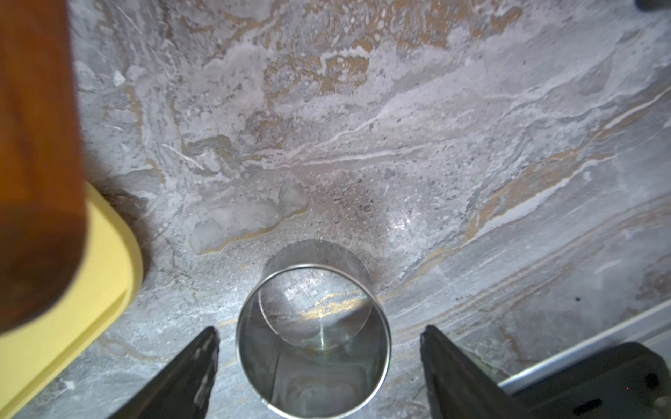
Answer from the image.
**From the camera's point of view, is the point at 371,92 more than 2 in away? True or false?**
true

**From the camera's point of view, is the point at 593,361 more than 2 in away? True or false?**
true

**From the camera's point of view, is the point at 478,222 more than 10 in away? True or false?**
false

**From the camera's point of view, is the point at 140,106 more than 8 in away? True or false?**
false

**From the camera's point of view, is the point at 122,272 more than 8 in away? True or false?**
false

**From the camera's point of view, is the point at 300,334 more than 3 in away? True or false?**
true

